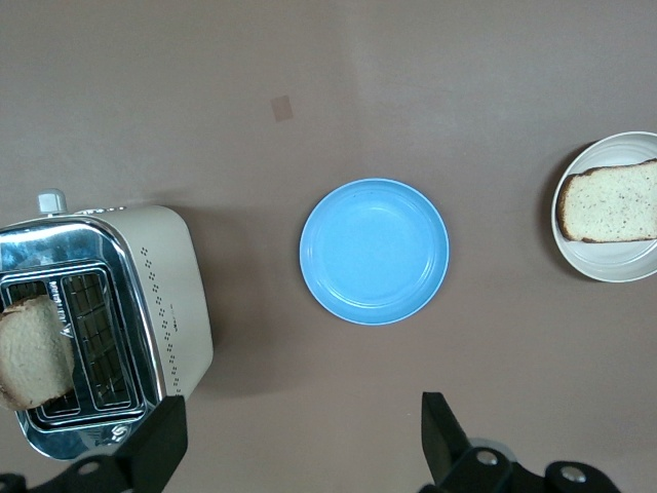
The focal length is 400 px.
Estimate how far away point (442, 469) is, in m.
0.120
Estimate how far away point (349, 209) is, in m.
0.534
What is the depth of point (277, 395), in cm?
59.3
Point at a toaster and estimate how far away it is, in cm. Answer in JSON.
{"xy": [117, 267], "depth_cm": 37.0}
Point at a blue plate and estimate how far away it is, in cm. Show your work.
Position in the image: (375, 243)
Opposite edges: (300, 252), (448, 252)
Size in the image = 448 − 300 = 148 px
Physical size ≈ 19.8 cm
Depth = focal length × physical size ÷ size in the image = 400 × 19.8 ÷ 148 = 53.5 cm
